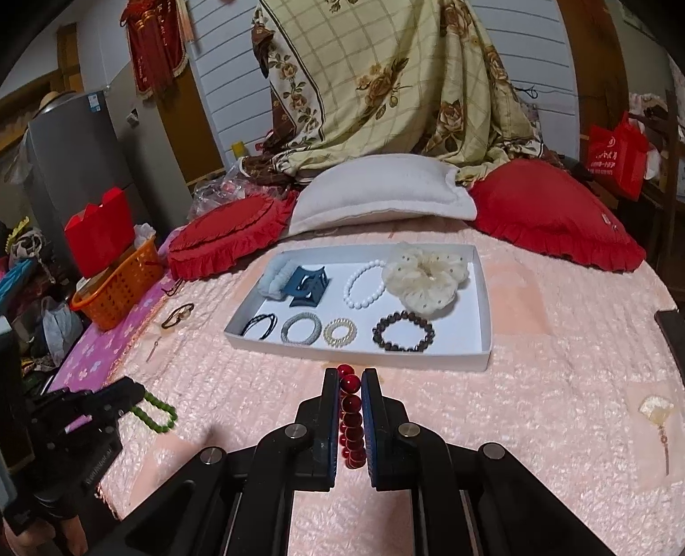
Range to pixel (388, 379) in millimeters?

About 272 millimeters.

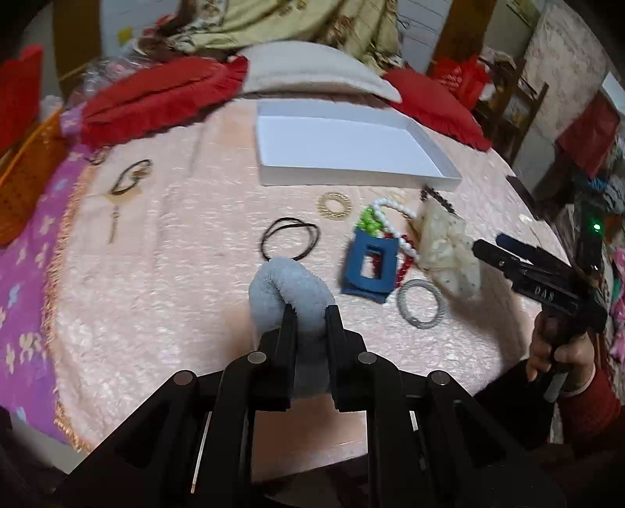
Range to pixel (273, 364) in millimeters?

About 76 millimeters.

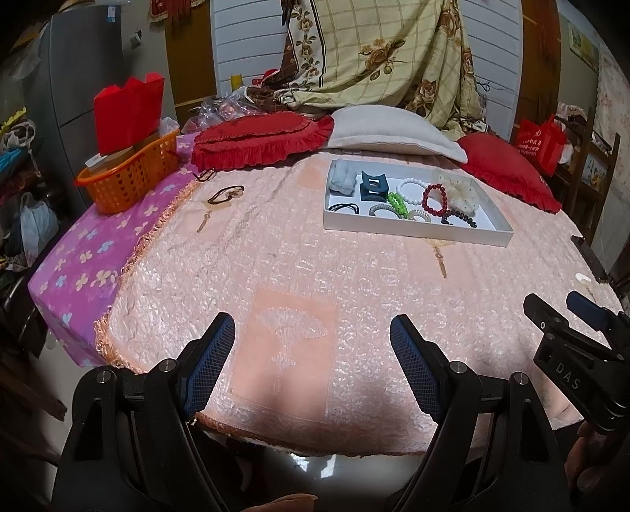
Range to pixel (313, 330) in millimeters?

About 241 millimeters.

